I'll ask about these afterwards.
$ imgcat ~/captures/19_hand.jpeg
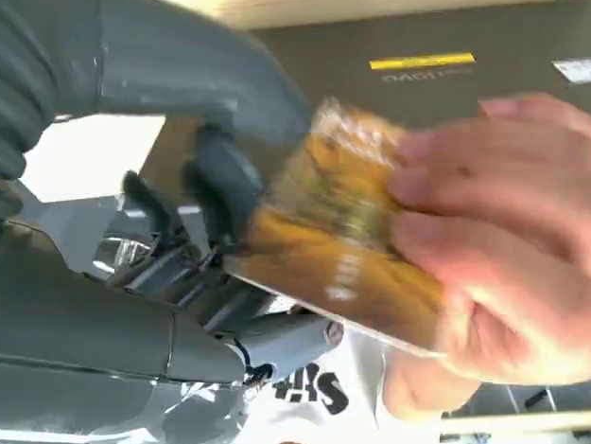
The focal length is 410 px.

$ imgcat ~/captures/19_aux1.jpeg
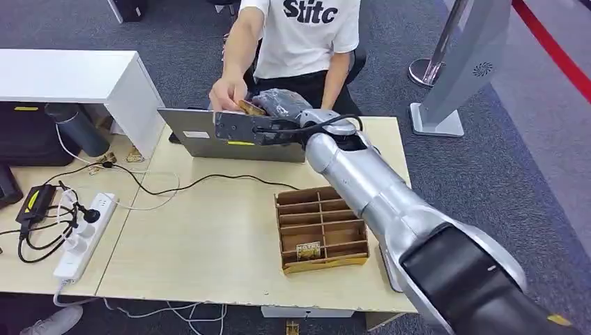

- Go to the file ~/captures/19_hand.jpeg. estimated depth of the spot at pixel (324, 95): 27.9cm
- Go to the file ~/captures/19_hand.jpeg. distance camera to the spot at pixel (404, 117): 25.0cm
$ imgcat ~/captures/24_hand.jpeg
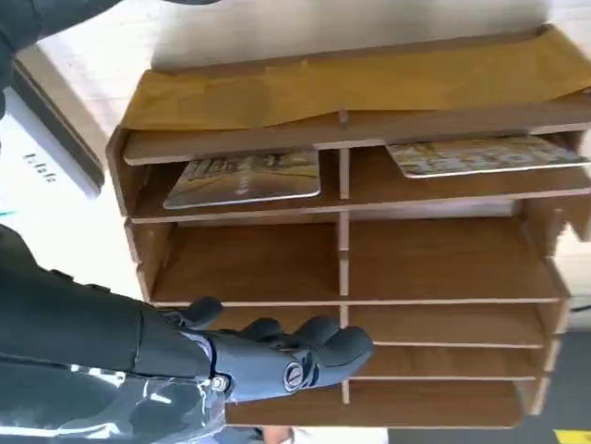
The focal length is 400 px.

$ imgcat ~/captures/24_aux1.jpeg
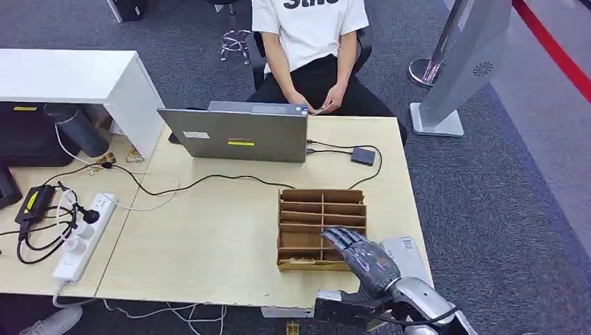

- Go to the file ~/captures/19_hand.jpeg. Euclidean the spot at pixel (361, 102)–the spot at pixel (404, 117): 3.3cm
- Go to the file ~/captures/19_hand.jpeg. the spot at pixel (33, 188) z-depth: 57.2cm
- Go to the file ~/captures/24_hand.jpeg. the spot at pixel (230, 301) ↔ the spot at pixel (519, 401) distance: 17.0cm
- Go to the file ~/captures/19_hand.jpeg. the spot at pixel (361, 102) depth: 26.7cm
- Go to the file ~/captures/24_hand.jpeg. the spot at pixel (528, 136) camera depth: 15.7cm
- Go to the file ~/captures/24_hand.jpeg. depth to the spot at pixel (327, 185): 17.9cm
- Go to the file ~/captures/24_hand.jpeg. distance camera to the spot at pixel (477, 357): 22.2cm
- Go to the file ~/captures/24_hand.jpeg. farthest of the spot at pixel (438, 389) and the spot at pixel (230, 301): the spot at pixel (438, 389)
